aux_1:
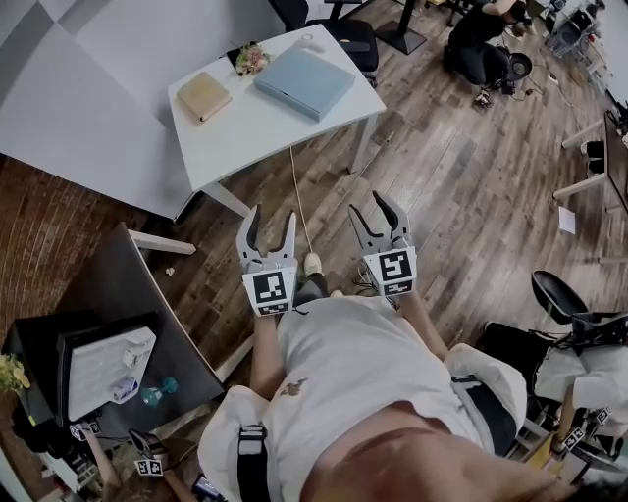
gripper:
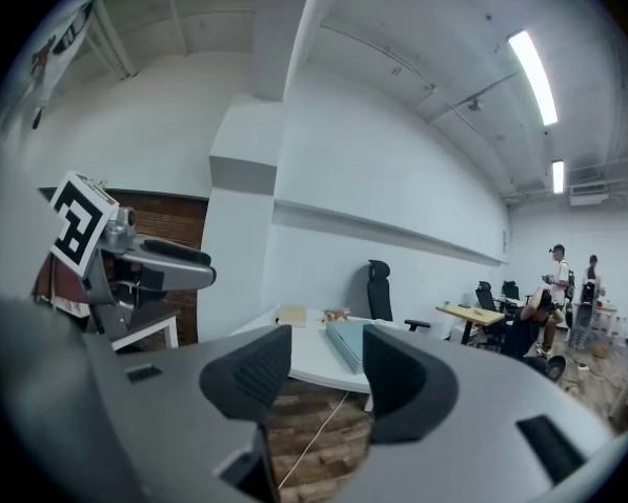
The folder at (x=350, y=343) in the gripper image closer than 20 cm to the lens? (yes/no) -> No
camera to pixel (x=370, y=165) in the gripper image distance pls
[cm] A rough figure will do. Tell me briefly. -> It's roughly 122 cm from the lens.
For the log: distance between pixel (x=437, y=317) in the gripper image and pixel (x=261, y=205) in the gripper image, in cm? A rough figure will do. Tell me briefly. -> I get 252 cm.
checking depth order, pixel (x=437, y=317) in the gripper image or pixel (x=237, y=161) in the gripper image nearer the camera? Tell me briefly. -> Pixel (x=237, y=161) in the gripper image sits closer.
